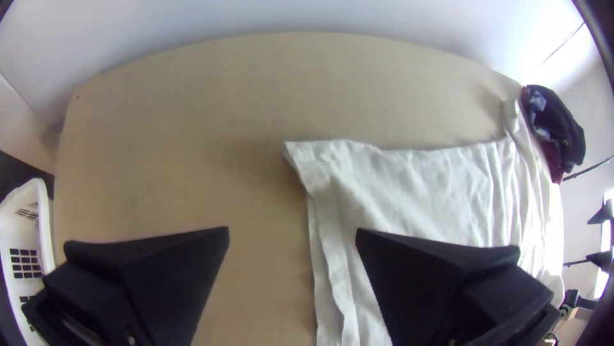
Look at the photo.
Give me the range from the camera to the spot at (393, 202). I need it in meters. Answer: I'd estimate 0.205 meters.
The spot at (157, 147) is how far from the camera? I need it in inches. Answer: Its depth is about 7.8 inches.
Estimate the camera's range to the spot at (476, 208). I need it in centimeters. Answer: 22.0 centimeters, roughly.
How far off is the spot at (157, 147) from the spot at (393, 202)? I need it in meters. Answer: I get 0.249 meters.
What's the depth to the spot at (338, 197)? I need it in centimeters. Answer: Somewhere near 20.4 centimeters.
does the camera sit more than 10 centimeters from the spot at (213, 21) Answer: Yep.
